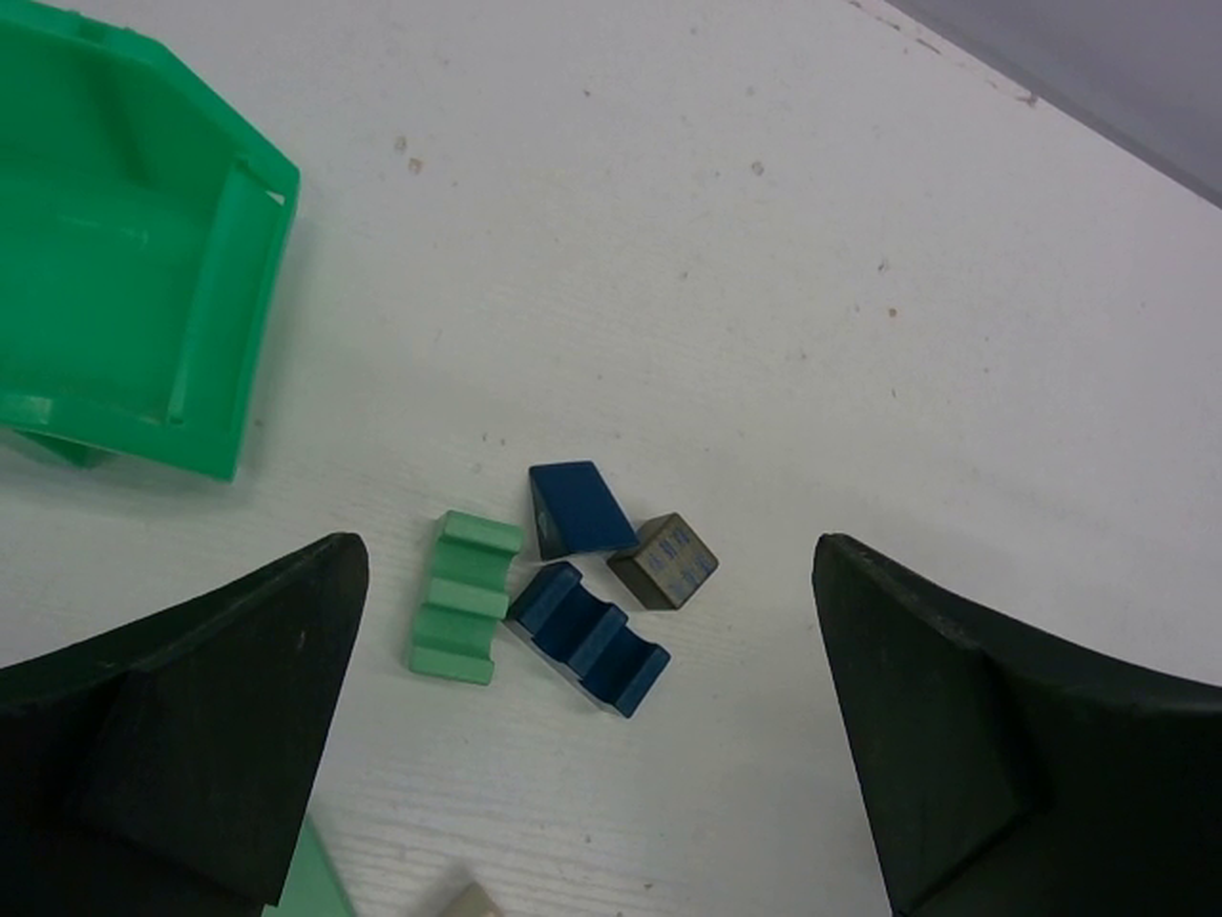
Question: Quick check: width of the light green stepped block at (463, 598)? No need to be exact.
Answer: around 3 centimeters

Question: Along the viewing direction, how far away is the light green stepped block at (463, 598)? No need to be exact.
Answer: around 27 centimeters

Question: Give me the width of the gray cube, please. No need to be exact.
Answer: around 4 centimeters

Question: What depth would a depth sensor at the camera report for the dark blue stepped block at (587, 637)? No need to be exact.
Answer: around 29 centimeters

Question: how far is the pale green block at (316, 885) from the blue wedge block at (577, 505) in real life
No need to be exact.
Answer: around 16 centimeters

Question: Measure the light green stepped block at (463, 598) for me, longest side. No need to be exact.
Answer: around 6 centimeters

